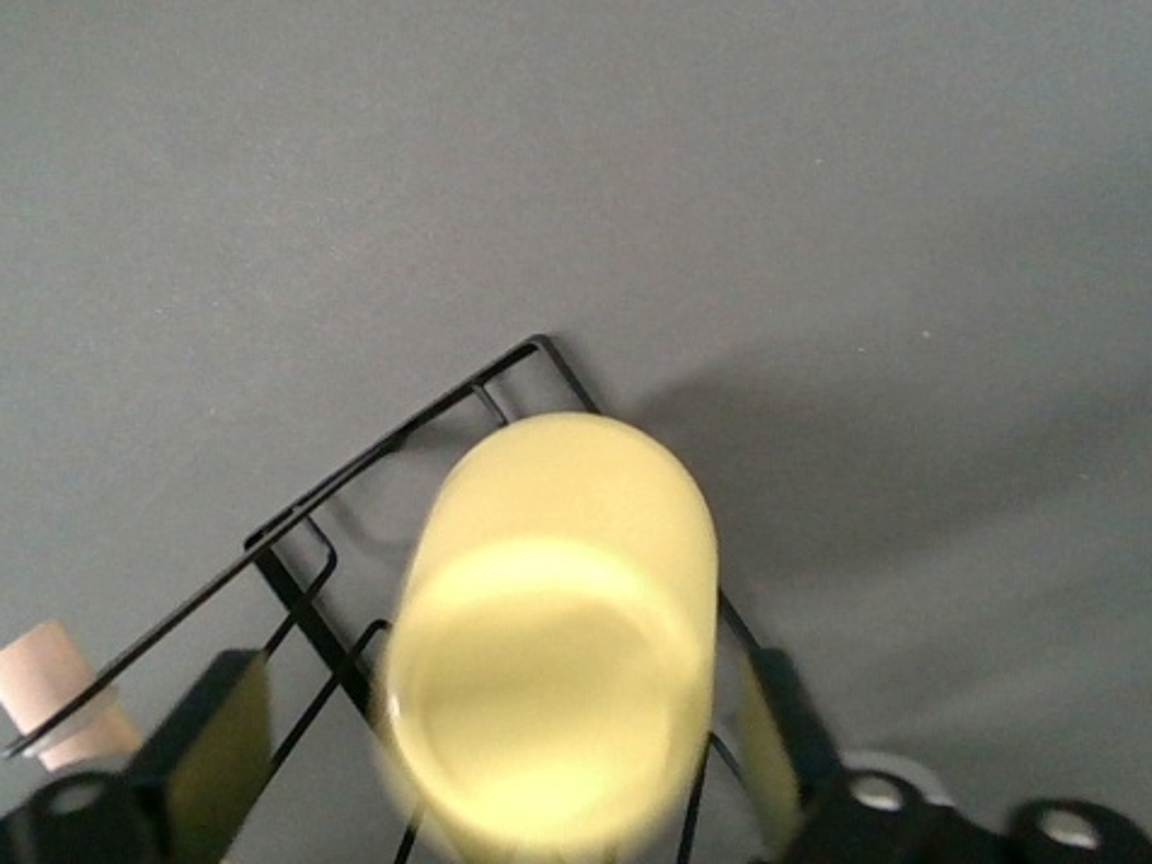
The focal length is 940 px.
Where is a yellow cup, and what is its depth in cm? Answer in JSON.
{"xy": [548, 657], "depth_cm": 16.7}
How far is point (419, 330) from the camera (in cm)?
31.6
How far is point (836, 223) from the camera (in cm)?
28.9
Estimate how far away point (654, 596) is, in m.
0.17
